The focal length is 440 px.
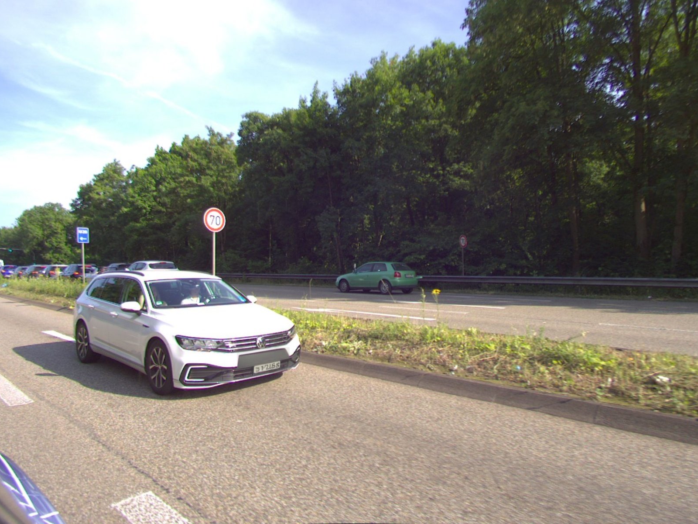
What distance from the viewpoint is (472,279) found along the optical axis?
65.3 feet

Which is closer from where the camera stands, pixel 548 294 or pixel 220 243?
pixel 548 294

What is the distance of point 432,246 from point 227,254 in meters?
22.6

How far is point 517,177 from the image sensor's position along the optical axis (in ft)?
74.8

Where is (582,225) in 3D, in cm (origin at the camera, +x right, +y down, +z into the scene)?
(1189, -181, 2186)

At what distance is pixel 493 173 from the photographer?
19043mm

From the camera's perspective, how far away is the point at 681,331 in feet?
25.0

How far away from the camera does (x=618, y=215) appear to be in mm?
44827

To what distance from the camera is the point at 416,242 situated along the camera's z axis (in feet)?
84.4

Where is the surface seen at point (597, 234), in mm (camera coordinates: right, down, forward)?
(13056, -1419, 22491)

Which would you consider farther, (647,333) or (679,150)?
(679,150)

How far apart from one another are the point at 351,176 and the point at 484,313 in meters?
19.2

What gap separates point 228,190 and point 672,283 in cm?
4344

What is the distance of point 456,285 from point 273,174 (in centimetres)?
1918

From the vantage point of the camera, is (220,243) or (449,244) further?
(220,243)

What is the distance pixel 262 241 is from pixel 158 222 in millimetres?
15857

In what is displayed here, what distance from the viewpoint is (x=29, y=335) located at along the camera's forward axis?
10.3m

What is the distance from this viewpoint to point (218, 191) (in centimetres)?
4382

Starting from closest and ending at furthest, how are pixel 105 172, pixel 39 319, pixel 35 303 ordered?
pixel 39 319, pixel 35 303, pixel 105 172

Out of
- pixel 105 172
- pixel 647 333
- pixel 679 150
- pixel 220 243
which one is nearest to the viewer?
pixel 647 333

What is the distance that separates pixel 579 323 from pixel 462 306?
4.33 meters

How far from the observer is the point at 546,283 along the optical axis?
57.5 feet

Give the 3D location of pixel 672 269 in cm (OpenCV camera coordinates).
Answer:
(1333, 29, 1762)
